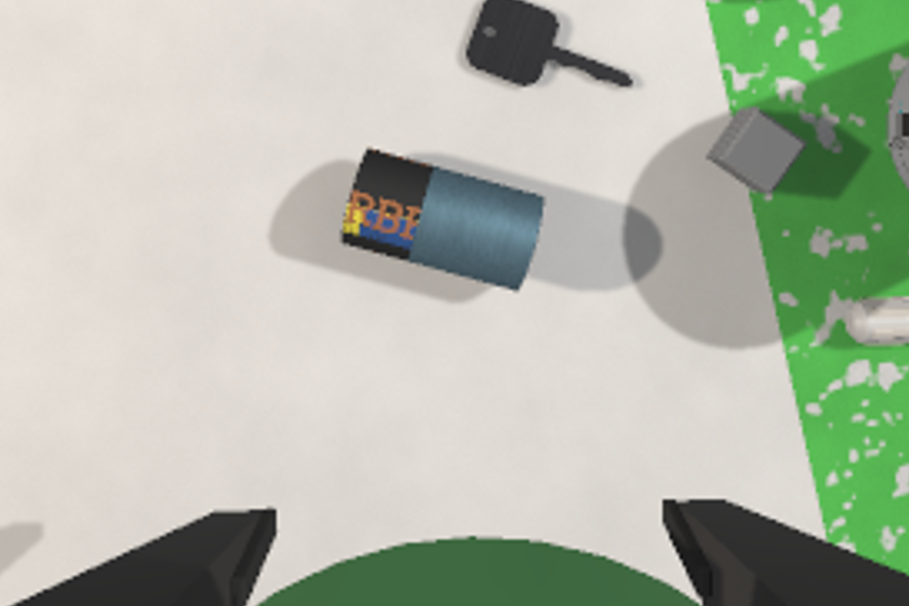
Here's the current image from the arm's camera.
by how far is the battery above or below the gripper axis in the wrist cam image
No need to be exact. up: 28 mm
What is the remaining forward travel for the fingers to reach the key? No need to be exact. about 180 mm
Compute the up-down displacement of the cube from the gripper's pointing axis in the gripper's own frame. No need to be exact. up: 48 mm
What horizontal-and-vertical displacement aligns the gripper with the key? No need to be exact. right: 22 mm, up: 84 mm
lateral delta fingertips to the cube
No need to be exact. right: 96 mm
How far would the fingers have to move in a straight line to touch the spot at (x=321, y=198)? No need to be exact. about 192 mm
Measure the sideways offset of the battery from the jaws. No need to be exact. left: 8 mm
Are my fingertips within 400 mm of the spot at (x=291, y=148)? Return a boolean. true
